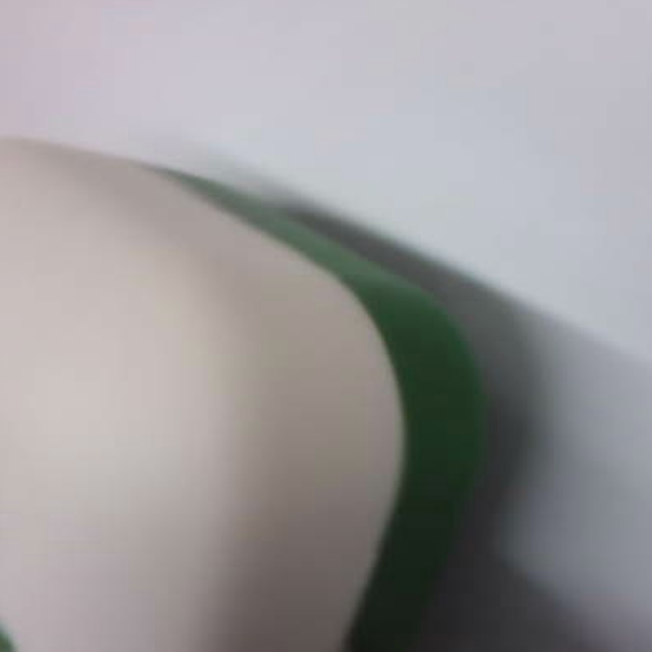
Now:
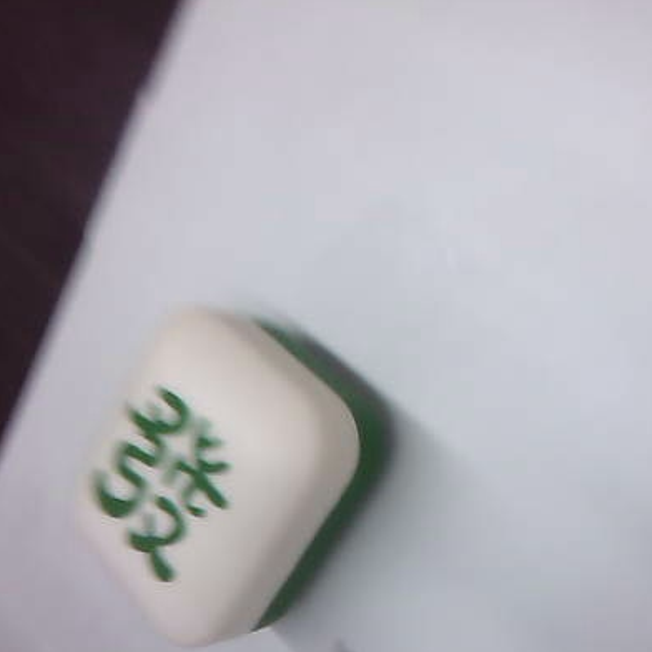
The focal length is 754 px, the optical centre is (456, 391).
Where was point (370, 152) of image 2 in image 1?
out of view
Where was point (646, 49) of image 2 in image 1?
out of view
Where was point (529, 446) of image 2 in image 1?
[546, 217]
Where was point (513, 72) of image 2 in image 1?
out of view
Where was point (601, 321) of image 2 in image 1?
out of view
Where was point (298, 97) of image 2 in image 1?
out of view
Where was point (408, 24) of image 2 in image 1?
out of view
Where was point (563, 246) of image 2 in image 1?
out of view
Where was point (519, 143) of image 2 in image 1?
out of view
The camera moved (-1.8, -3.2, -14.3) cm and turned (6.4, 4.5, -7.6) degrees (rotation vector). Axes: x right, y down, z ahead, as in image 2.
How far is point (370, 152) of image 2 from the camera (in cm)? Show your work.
In image 1: out of view, so can't triangulate
Estimated depth ≈ 29.5 cm
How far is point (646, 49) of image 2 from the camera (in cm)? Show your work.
In image 1: out of view, so can't triangulate
Estimated depth ≈ 25.0 cm
